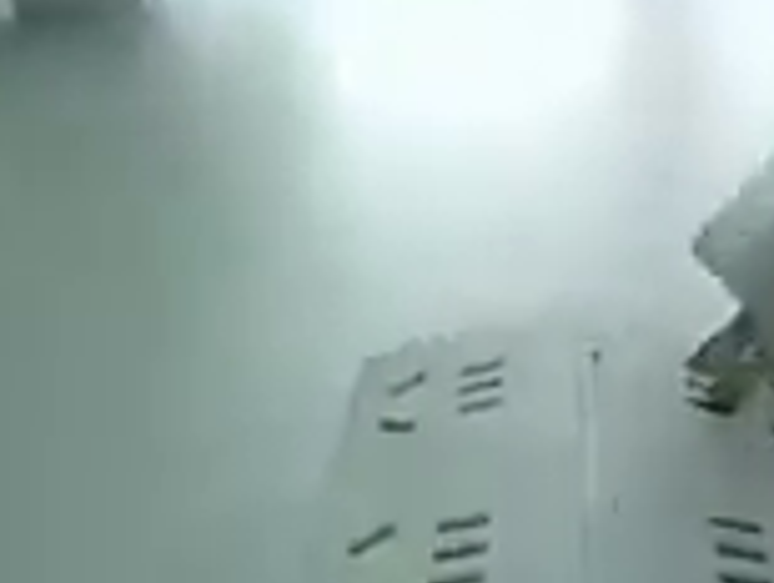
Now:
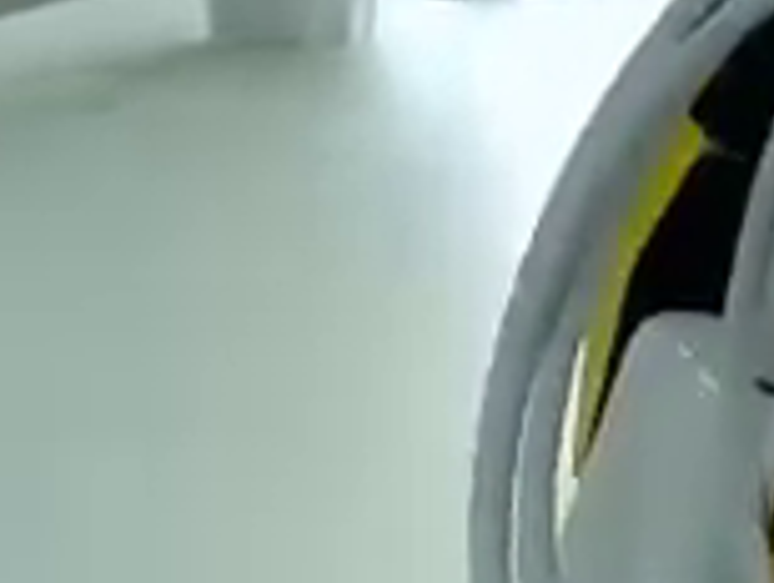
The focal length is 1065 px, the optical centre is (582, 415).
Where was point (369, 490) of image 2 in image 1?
[181, 305]
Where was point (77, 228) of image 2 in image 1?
out of view
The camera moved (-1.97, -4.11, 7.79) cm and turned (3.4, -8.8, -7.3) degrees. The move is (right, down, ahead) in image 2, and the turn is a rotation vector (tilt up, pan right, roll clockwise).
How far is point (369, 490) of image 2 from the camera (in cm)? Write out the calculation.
In image 1: (181, 305)
Lens distortion: too large to triangulate
Depth ≈ 22.5 cm
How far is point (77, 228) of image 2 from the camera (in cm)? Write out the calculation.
In image 1: out of view, so can't triangulate
Depth ≈ 36.9 cm
